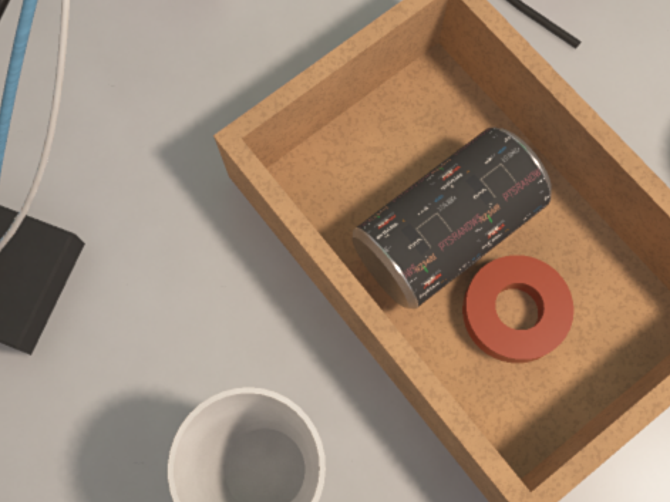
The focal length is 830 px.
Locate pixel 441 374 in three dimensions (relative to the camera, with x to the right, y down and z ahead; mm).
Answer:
(71, 83, 558)

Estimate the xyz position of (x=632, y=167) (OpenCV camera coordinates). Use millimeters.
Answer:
(184, -52, 520)

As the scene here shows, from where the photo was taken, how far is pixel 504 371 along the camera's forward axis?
1.831 feet

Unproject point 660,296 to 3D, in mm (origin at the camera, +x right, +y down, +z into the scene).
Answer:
(222, 31, 571)

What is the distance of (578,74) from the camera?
2.033 ft

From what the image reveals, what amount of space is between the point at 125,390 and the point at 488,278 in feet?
0.84

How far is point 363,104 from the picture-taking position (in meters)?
0.61

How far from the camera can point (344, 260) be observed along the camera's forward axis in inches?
22.83

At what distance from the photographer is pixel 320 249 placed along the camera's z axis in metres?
0.51

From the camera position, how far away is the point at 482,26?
0.55 meters

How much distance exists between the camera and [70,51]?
630 millimetres

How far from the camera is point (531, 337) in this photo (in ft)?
1.79

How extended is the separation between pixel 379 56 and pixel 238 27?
5.07 inches

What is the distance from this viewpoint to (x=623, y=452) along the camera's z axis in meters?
0.55
